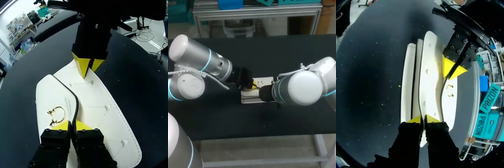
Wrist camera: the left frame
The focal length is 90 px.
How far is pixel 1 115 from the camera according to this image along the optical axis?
25.8cm

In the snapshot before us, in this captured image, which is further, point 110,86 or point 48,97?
point 110,86

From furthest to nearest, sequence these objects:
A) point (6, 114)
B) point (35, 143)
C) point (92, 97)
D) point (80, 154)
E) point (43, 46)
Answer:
point (43, 46) > point (6, 114) > point (35, 143) > point (92, 97) > point (80, 154)

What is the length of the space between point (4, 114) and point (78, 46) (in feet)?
1.243

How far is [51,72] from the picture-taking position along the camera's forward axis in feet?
0.909

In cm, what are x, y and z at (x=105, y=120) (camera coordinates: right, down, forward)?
(2.6, 4.3, 10.3)

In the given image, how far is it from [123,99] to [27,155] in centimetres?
24.7

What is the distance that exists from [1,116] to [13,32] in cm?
523.8

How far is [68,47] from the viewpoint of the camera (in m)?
0.332

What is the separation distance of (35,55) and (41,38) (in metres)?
0.546

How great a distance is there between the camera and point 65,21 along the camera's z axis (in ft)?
2.558

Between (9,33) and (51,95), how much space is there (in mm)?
5474

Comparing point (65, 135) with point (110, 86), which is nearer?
point (65, 135)

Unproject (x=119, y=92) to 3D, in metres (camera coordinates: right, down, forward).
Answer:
(0.069, 0.015, 0.167)

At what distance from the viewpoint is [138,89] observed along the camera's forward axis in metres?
0.156

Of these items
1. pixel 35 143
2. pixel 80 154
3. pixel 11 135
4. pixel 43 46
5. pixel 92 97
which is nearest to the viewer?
pixel 80 154

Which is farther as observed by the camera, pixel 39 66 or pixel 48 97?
pixel 39 66

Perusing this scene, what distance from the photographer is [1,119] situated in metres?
0.245

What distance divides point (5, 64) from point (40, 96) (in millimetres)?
3911

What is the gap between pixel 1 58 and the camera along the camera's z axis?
8.278 feet

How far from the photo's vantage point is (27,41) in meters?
3.121

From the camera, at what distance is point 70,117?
119 millimetres

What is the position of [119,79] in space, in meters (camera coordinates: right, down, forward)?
(0.074, -0.010, 0.182)
